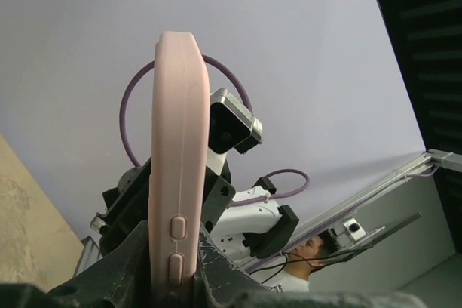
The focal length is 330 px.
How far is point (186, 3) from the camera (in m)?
0.726
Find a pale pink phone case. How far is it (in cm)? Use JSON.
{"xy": [181, 77], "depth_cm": 7.0}
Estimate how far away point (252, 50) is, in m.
0.768
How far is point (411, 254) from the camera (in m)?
3.001
